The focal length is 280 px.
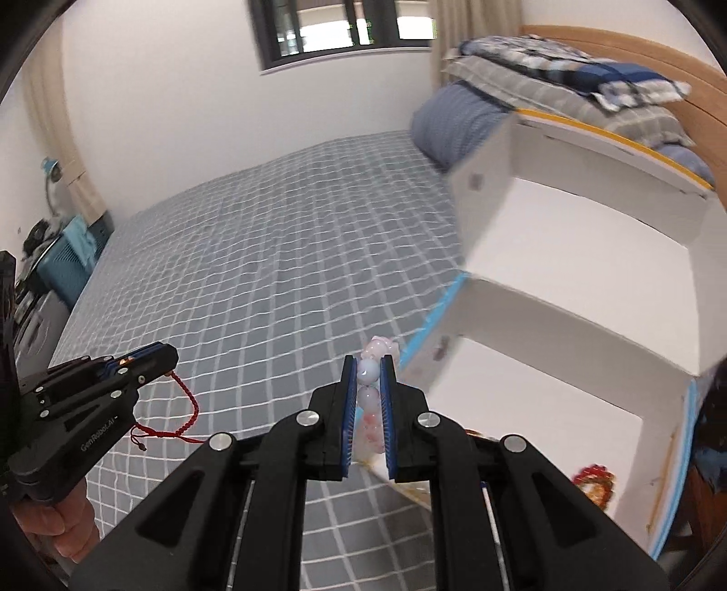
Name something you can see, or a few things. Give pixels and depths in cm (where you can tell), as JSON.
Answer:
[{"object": "box", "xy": [586, 272], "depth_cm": 25.5}, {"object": "pink bead bracelet", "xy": [370, 395]}]

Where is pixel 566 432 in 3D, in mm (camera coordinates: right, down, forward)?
(241, 167, 253)

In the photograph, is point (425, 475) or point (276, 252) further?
point (276, 252)

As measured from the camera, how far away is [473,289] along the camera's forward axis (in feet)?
1.022

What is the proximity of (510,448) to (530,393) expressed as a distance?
31.0cm

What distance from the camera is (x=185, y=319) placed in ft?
1.640

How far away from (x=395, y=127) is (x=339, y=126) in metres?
0.240

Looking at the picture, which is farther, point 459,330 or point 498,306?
point 459,330

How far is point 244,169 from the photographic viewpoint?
1.008m

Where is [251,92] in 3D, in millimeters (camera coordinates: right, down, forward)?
(-468, -795, 800)

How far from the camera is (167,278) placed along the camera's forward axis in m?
0.634

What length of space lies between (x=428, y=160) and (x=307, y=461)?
0.992 meters

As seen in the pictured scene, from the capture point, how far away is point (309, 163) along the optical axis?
91.8 cm

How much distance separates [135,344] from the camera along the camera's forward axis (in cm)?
46.3

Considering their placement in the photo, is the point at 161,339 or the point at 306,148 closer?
the point at 161,339

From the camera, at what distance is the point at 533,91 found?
1.340ft

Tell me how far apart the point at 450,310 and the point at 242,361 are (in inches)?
12.67

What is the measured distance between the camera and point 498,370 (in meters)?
0.335
